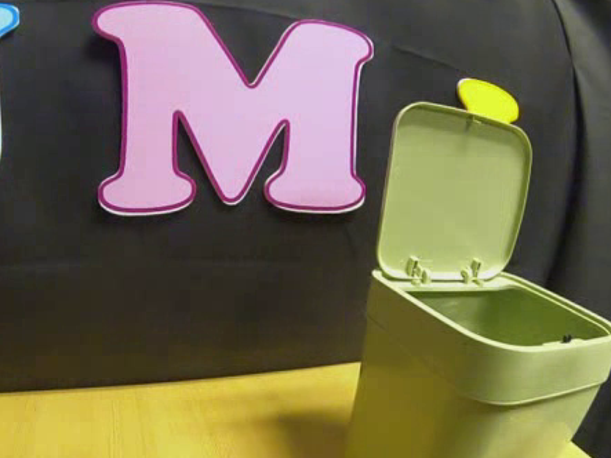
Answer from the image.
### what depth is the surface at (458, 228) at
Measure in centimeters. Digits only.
45.2

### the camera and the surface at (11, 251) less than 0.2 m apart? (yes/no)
No

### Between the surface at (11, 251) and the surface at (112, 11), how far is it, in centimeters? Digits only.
34.3

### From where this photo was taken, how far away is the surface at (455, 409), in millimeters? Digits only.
286

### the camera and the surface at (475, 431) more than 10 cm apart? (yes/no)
Yes

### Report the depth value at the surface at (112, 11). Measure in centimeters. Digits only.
40.8

